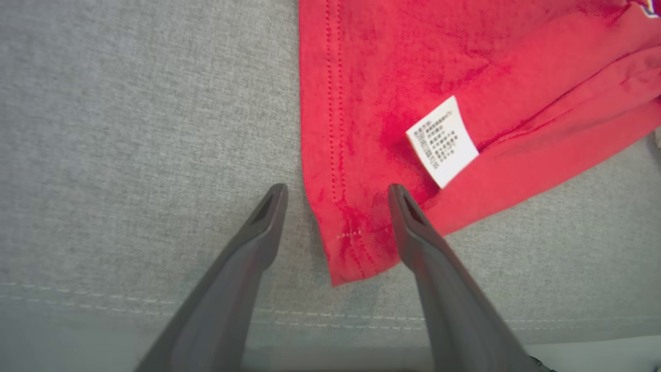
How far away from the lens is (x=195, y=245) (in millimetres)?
95

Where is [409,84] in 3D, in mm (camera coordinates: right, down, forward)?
(36, -45, 116)

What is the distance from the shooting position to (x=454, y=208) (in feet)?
0.394

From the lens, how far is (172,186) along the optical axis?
0.300 feet

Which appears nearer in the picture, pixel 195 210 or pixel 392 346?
pixel 195 210

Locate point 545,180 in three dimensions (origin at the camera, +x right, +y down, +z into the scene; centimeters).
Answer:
(11.6, -0.1, 13.3)

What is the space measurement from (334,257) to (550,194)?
125 mm

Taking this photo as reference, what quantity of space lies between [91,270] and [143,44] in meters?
0.086

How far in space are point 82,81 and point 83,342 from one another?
0.315 feet

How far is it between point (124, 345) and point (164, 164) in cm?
7.1

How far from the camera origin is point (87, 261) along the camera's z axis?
0.287 ft

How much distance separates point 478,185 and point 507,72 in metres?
0.062

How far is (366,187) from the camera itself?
0.366 feet

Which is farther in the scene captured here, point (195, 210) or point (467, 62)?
point (467, 62)

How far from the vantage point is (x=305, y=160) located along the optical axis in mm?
105

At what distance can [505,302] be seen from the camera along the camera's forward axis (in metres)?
0.130

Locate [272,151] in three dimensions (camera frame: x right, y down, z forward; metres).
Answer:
(-0.023, -0.012, 0.101)

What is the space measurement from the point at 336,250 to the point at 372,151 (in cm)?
4.6

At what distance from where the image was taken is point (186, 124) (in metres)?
0.093

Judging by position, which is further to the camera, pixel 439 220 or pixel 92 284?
pixel 439 220

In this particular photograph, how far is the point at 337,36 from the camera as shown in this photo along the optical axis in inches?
4.26
